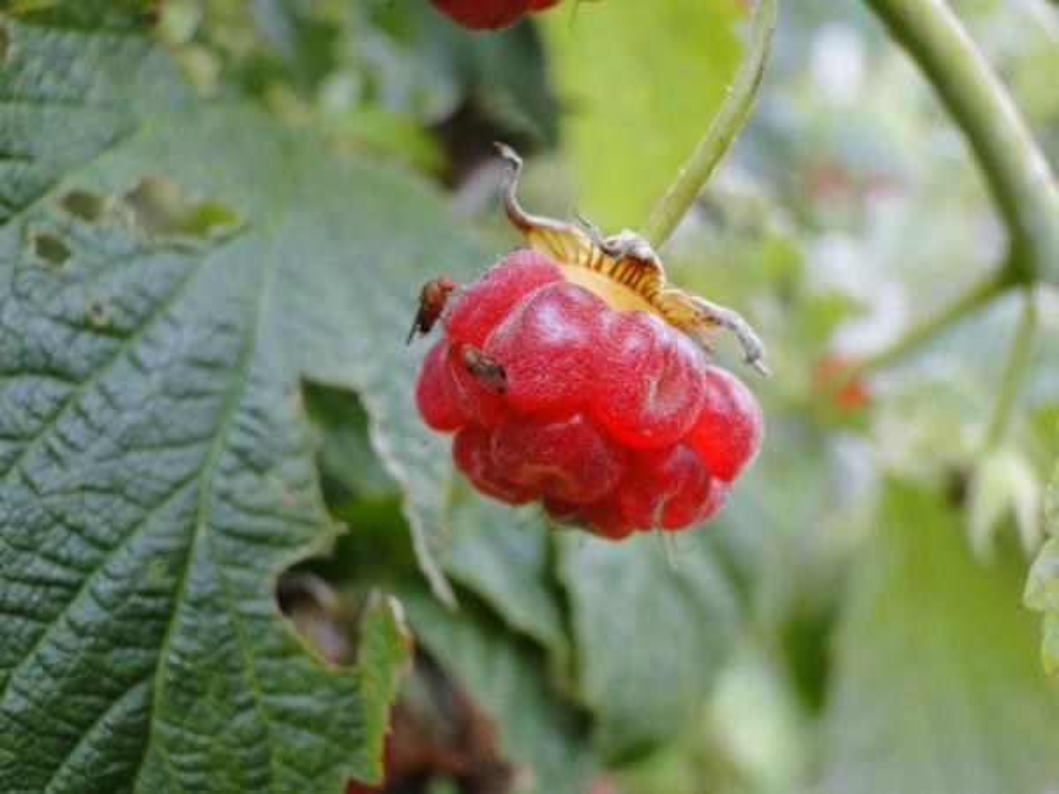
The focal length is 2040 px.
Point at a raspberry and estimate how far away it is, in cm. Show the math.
Pixel: (590, 383)
Opposite edges: (438, 281), (728, 482)
Apparent size = √((728 − 438)² + (482 − 281)²) = 353 px
Actual size ≈ 1.7 cm
Depth = focal length × actual size / apparent size = 2040 × 1.7 / 353 = 9.8 cm
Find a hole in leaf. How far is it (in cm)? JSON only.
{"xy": [175, 212], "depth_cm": 14.4}
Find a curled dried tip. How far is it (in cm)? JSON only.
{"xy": [512, 189], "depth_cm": 10.2}
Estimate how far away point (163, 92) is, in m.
0.123
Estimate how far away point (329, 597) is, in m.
0.130
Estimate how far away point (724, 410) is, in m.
0.102
